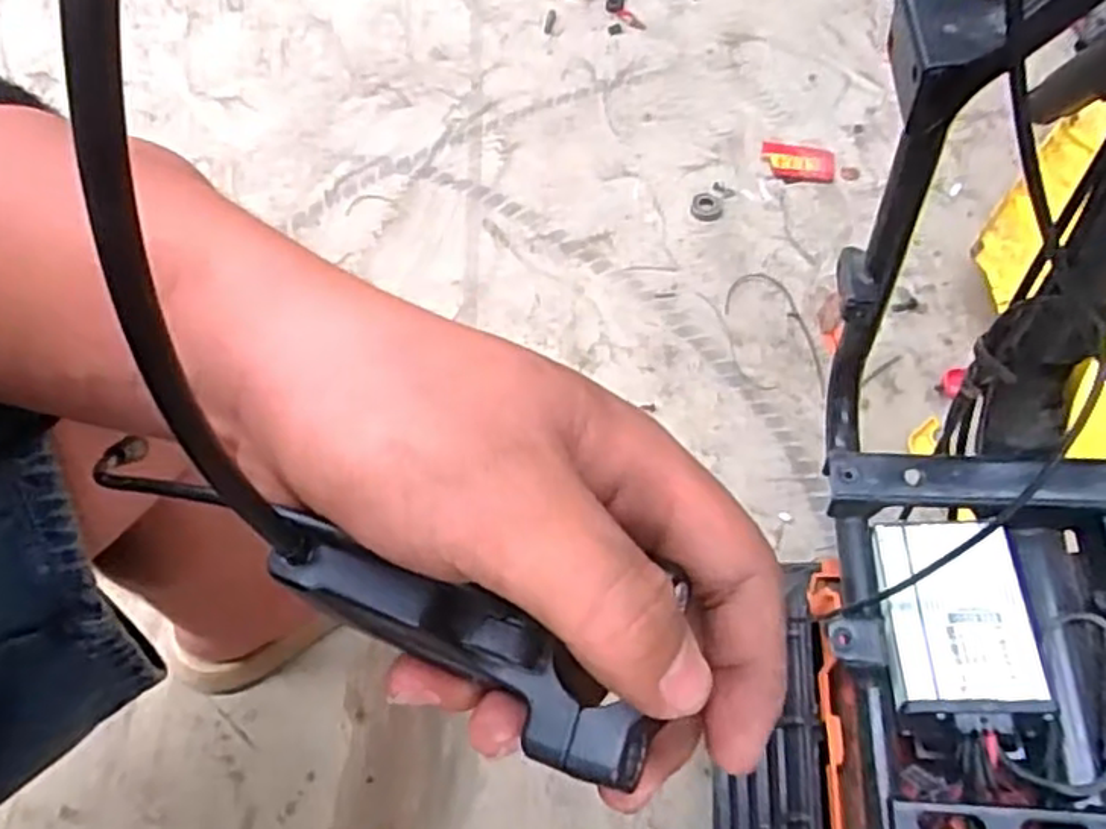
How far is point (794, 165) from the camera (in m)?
0.993
